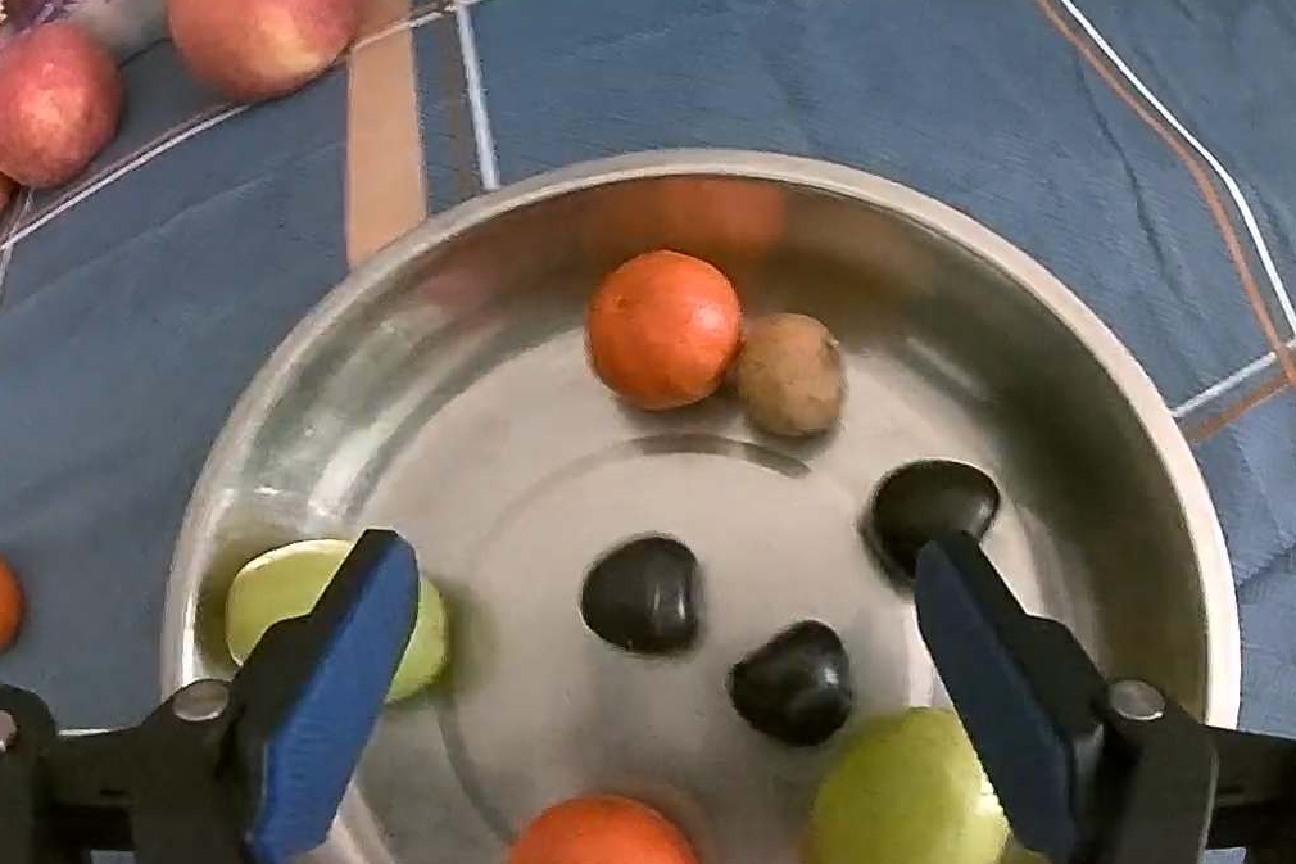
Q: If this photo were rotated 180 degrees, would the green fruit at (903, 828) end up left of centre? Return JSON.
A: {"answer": "yes"}
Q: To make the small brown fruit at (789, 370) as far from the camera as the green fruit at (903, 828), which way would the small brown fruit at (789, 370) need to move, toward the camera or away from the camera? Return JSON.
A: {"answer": "toward the camera"}
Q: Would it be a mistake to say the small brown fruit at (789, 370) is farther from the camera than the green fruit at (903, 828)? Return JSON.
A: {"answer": "no"}
